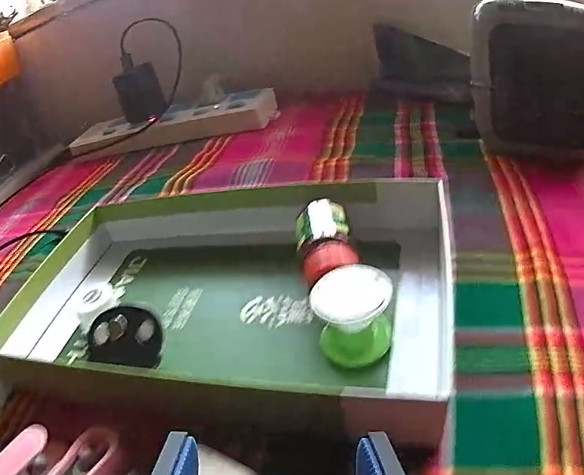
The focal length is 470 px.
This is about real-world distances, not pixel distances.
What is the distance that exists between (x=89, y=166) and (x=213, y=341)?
1.262 ft

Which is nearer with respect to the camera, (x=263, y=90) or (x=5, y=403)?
(x=5, y=403)

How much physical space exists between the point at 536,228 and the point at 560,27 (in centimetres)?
15.8

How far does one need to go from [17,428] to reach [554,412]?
0.869 ft

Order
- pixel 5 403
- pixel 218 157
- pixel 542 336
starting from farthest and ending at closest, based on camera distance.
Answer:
pixel 218 157 > pixel 5 403 > pixel 542 336

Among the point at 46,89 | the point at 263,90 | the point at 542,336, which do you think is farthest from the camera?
the point at 46,89

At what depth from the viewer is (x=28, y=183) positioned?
535mm

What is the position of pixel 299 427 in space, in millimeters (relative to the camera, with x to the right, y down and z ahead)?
(3, 73, 169)

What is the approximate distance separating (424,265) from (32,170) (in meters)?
0.575

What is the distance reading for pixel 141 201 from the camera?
0.311 meters

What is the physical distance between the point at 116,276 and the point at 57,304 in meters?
0.045

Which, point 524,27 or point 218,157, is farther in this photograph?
point 218,157

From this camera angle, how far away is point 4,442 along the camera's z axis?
0.640ft

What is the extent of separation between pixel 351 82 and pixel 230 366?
0.424 meters

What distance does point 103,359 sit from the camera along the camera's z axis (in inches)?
8.36

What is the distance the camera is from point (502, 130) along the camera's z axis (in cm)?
33.7

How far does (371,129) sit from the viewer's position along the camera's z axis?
1.424 ft

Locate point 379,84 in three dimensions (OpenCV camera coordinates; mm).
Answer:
(102, -184, 524)

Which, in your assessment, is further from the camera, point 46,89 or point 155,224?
point 46,89

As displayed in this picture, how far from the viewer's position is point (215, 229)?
30.6cm

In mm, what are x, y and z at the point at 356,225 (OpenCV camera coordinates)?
(39, -8, 279)

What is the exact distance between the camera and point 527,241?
257mm

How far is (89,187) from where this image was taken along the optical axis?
1.508ft
